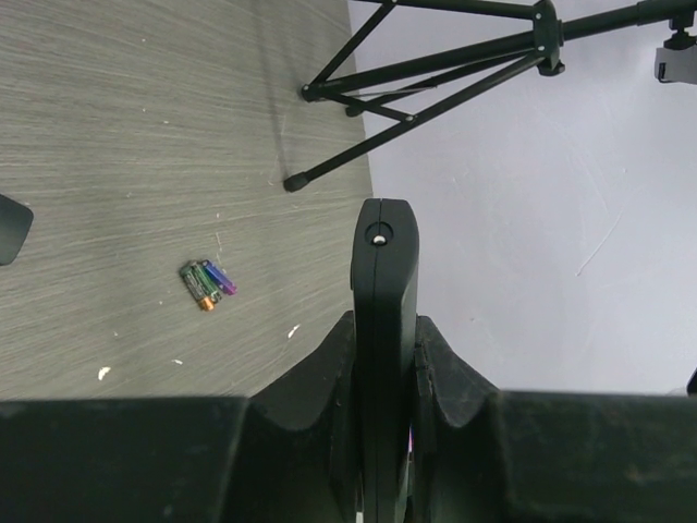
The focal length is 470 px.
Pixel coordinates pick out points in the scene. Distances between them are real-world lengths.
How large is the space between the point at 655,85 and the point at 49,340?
74.5cm

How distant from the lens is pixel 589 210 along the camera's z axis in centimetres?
67.6

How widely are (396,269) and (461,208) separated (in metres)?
0.691

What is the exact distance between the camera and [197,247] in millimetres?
426

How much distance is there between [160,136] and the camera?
401mm

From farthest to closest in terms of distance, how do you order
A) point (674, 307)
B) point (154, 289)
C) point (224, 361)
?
point (674, 307) → point (224, 361) → point (154, 289)

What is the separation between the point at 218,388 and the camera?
436 mm

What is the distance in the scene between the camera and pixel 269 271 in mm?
517

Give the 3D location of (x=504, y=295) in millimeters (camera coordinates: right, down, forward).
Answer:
(257, 56, 750)

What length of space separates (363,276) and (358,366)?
1.9 centimetres

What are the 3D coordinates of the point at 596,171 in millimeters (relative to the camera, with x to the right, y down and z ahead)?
(367, -133, 664)

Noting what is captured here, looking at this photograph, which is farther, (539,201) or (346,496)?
(539,201)

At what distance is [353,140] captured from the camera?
0.729 metres

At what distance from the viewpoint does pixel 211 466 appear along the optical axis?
0.033 meters

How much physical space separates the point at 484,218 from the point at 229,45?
45.1 centimetres

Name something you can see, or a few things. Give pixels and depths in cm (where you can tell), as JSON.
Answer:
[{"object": "black remote control", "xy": [384, 267], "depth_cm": 9.4}, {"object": "tripod", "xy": [420, 76]}]

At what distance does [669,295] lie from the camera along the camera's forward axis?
650 mm

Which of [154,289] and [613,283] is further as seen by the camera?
[613,283]
